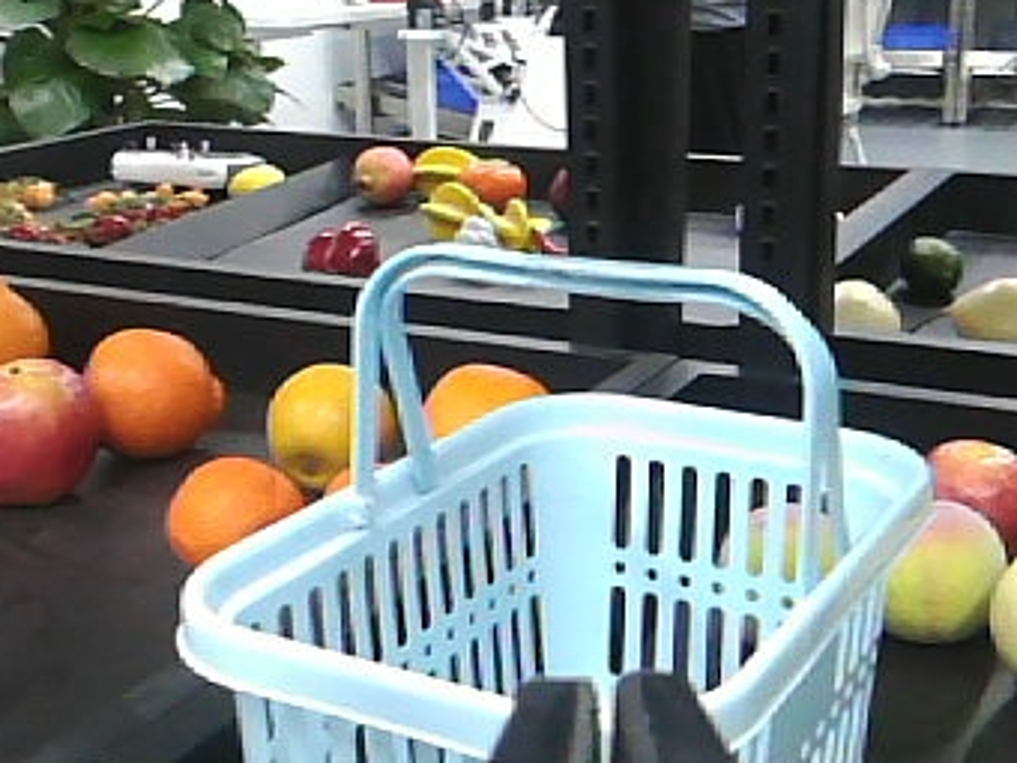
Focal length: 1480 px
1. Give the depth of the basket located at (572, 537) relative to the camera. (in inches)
~27.1 in
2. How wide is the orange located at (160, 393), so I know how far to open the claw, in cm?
~8.2 cm
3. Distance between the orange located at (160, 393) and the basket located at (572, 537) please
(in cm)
~44.6 cm
